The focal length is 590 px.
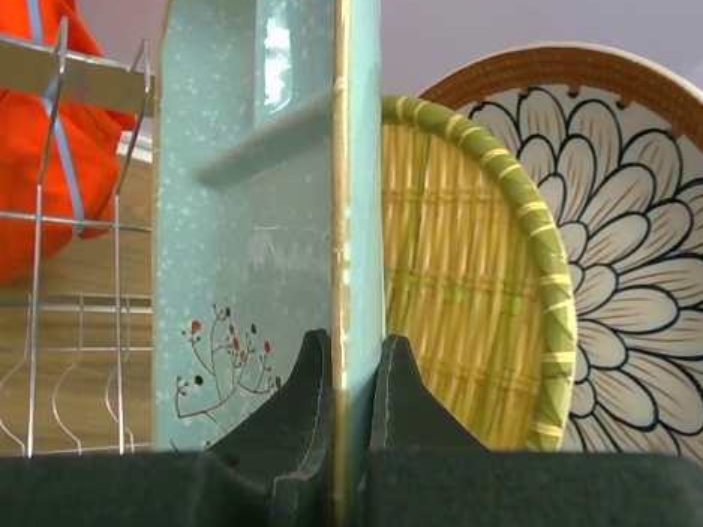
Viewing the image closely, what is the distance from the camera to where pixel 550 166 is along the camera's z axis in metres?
0.225

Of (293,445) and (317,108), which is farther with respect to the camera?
(317,108)

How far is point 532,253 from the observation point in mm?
163

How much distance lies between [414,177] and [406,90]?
44.5 centimetres

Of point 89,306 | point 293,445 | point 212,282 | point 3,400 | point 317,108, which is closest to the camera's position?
point 293,445

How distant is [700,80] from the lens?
1.930 feet

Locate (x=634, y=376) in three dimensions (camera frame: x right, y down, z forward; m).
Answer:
(0.095, 0.038, 0.190)

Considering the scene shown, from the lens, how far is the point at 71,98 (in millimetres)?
252

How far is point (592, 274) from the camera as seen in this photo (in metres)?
0.207

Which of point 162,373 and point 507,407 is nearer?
point 507,407

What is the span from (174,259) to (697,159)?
6.90 inches

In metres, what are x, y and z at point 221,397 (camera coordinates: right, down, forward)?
(-0.045, 0.046, 0.206)

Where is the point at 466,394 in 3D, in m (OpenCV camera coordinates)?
(0.035, 0.039, 0.175)

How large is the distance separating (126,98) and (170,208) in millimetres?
71

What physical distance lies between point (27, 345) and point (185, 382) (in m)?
0.378

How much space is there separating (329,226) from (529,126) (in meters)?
0.107

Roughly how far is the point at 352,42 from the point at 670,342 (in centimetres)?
14.1

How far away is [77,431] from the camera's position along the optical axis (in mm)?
511

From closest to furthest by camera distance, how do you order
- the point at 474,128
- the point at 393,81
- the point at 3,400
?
the point at 474,128
the point at 3,400
the point at 393,81

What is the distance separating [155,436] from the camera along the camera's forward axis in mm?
212

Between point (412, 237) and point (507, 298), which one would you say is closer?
point (507, 298)

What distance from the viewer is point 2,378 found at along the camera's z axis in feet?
1.649

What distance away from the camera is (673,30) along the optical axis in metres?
0.558
